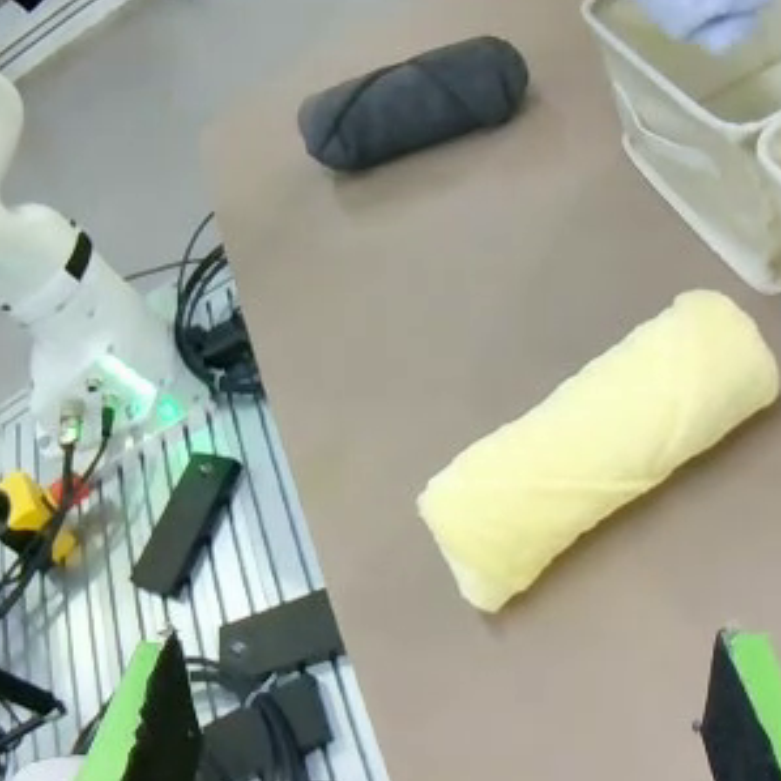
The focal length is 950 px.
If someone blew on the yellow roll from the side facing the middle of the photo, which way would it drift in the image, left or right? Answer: right
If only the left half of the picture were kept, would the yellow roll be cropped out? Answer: yes
